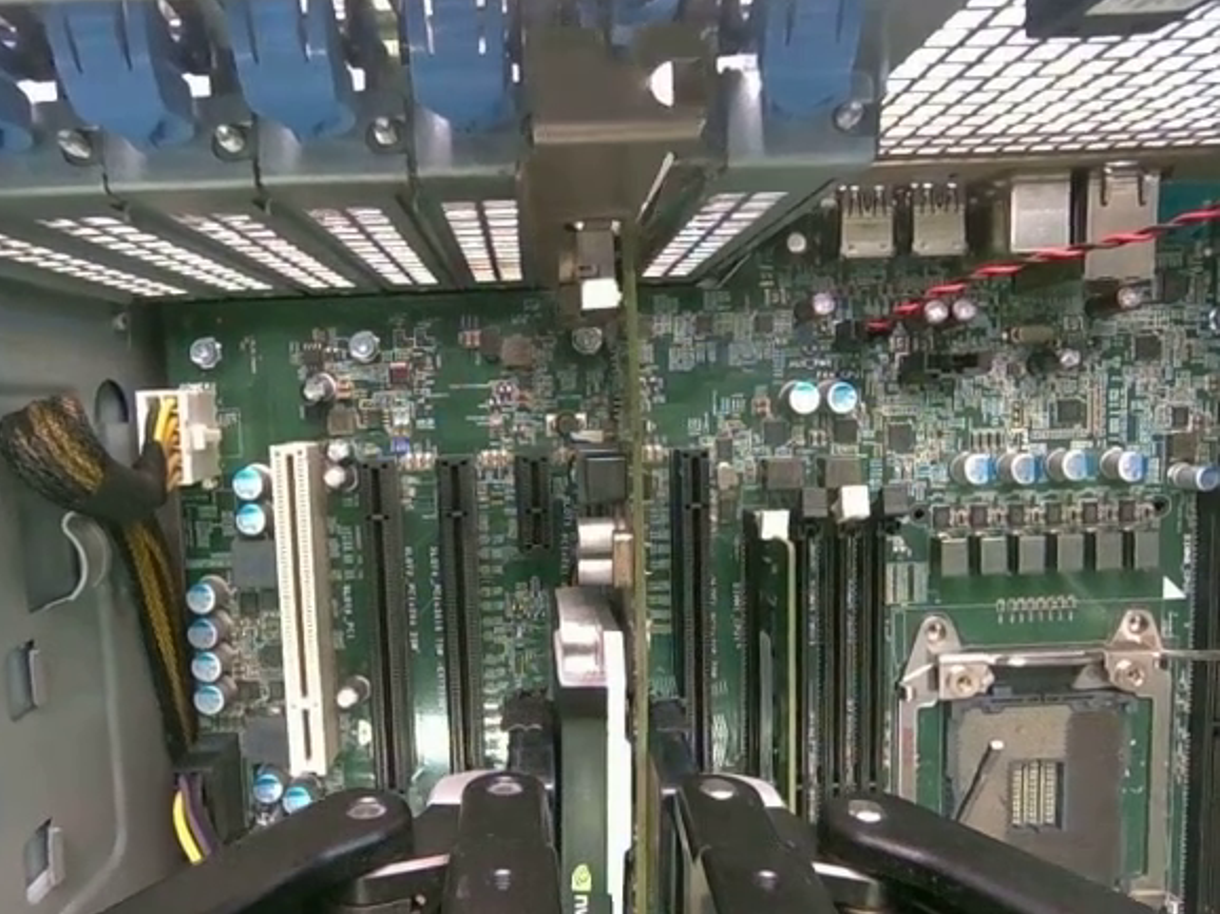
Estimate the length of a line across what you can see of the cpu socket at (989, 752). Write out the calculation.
True size ≈ 7.4 cm
Opposite edges: (893, 750), (1152, 756)
Size in pixels = √((1152 − 893)² + (756 − 750)²) = 259 px
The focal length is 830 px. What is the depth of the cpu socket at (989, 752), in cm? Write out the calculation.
Depth = focal length × true size / size in pixels = 830 × 7.4 / 259 = 23.7 cm
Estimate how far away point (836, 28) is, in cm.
9.5
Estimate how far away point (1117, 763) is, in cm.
22.8
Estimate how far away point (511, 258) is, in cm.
17.3
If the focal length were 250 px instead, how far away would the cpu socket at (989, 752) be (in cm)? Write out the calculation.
Depth = focal length × true size / size in pixels = 250 × 7.4 / 259 = 7.1 cm
